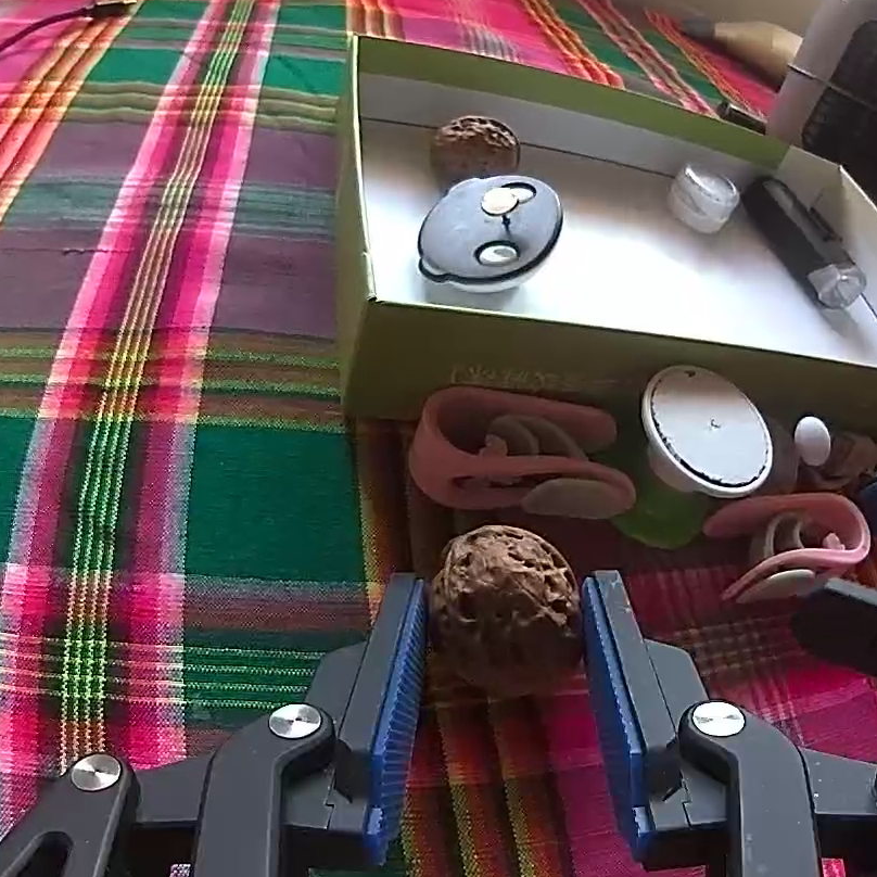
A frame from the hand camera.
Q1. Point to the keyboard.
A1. I can't see the keyboard here.

Q2. Where in the image do you see a small white jar, and how far from the camera (in millimetres)?
A2. x=703, y=195, 247 mm

Q3. Where in the image do you see the green box, and how far from the camera (in millimetres)?
A3. x=611, y=358, 145 mm

Q4. Locate a brown walnut with one point.
A4. x=503, y=608

